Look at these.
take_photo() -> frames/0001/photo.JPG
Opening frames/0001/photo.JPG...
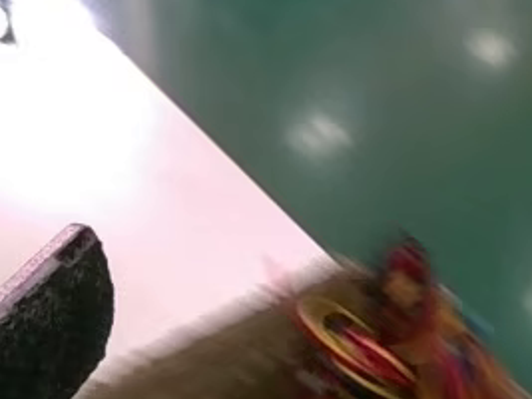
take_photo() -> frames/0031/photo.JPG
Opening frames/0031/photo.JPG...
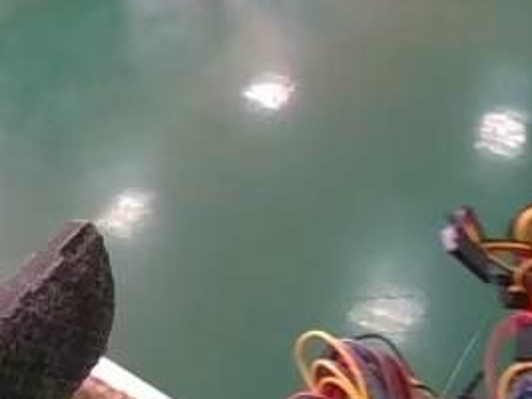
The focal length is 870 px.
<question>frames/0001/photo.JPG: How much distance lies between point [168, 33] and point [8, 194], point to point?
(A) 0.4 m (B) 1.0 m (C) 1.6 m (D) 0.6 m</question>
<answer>C</answer>
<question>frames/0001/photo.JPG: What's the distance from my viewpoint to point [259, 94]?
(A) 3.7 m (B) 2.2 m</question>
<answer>B</answer>
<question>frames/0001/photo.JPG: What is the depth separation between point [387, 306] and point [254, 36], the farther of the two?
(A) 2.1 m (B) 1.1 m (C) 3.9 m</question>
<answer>A</answer>
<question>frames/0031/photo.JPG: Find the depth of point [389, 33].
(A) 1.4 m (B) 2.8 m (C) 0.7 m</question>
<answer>B</answer>
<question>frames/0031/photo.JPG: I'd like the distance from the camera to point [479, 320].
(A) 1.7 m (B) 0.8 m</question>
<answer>A</answer>
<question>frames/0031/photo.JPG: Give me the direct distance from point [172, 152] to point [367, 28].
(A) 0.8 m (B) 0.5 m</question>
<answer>A</answer>
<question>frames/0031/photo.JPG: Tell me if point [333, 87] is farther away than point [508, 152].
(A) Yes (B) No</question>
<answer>A</answer>
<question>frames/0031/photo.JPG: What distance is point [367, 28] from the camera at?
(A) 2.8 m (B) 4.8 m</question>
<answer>A</answer>
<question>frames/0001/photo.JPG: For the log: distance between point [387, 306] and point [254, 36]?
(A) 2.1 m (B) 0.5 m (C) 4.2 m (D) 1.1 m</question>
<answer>A</answer>
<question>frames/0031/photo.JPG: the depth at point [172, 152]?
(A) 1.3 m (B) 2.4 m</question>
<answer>B</answer>
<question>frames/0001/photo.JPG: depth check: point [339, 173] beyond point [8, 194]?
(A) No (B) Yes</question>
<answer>B</answer>
